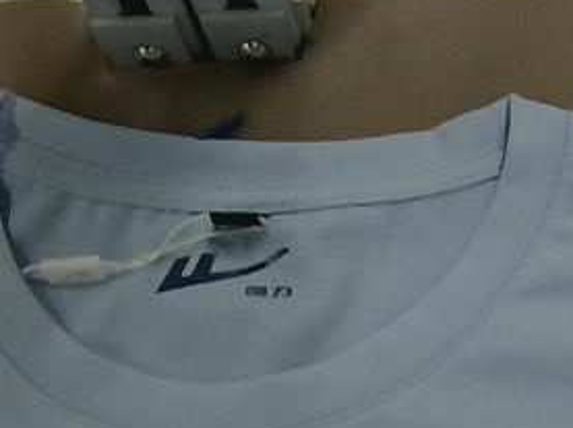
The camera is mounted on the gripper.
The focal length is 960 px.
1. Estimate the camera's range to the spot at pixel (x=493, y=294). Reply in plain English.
The distance between the lens and the spot at pixel (x=493, y=294) is 268 millimetres.
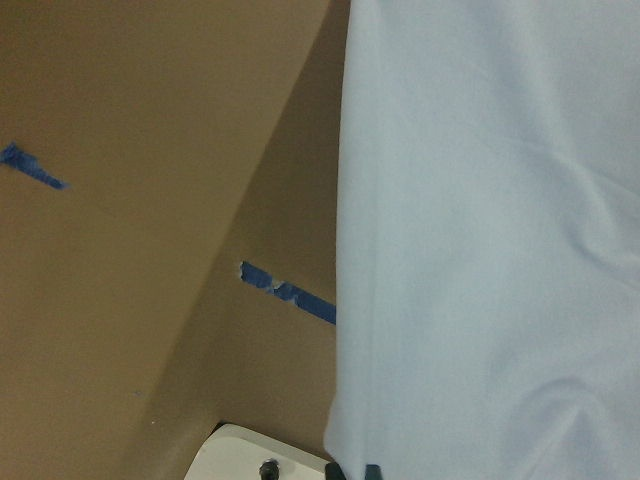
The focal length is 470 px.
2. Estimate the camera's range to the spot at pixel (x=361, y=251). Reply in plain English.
The distance between the lens and the spot at pixel (x=361, y=251) is 238 millimetres.
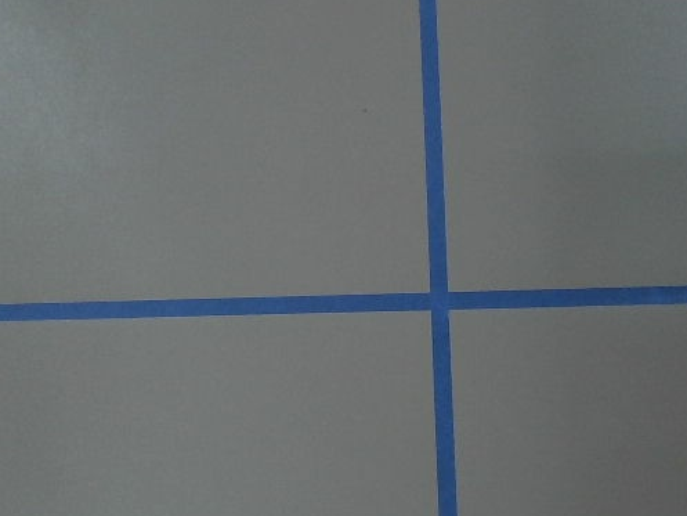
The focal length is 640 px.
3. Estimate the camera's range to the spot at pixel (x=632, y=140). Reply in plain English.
The distance between the lens and the spot at pixel (x=632, y=140) is 390 millimetres.
